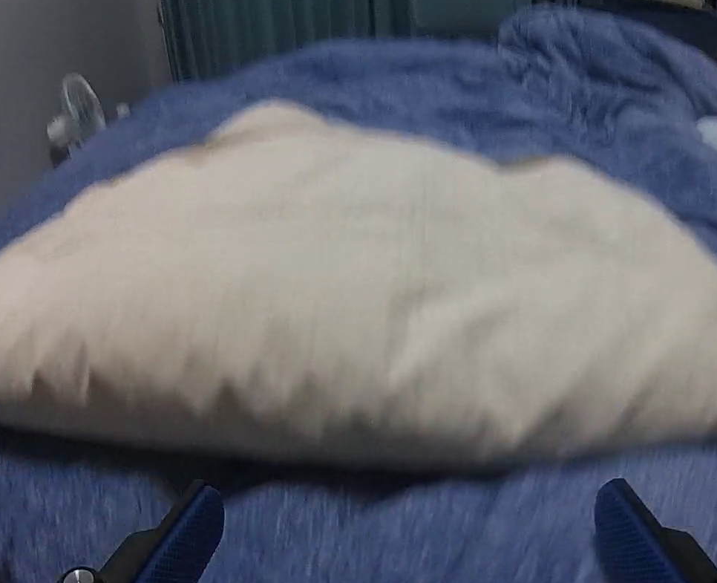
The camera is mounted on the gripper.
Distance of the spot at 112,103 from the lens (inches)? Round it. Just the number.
80
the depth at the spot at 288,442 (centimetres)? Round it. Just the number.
16
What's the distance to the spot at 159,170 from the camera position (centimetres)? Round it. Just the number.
34
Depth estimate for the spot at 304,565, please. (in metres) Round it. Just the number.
0.14
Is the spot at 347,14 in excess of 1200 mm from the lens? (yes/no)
yes
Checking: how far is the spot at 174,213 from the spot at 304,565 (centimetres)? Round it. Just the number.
20
